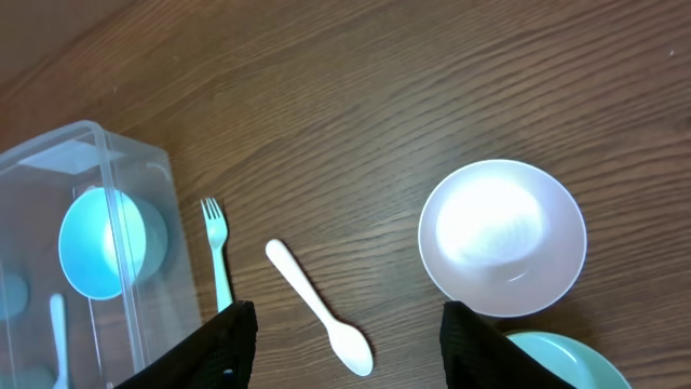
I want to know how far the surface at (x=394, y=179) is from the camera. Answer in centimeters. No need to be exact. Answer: 34 centimeters
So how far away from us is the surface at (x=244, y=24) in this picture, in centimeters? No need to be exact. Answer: 40 centimeters
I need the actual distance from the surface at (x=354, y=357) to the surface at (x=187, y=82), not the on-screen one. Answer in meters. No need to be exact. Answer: 0.36 meters
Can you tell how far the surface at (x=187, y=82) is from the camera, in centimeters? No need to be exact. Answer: 42 centimeters
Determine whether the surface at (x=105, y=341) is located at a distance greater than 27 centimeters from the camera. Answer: yes
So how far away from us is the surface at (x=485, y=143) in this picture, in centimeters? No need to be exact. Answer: 32 centimeters
